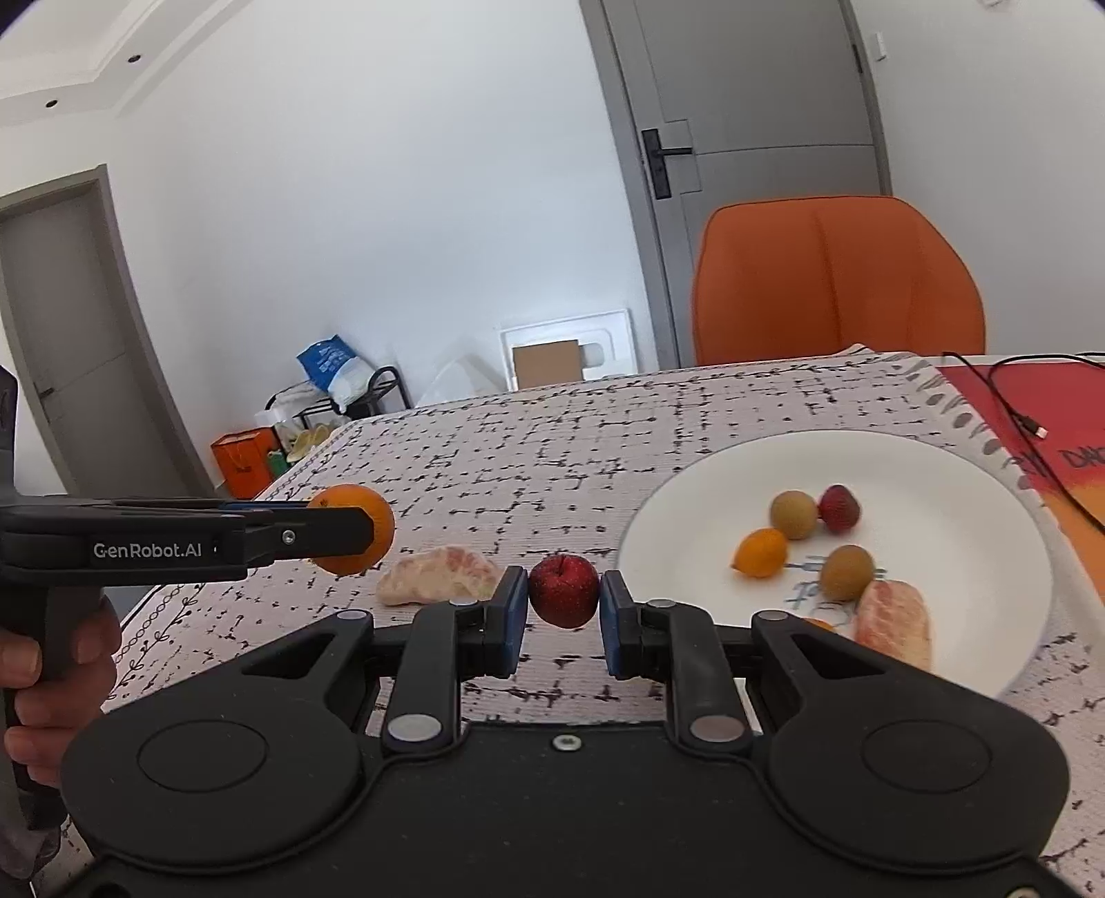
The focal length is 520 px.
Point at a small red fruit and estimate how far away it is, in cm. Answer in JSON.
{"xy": [563, 588], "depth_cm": 12.6}
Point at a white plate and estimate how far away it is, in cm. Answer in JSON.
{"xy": [967, 484], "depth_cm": 21.0}
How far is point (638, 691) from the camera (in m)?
0.204
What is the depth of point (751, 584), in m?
0.237
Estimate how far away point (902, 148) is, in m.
1.088
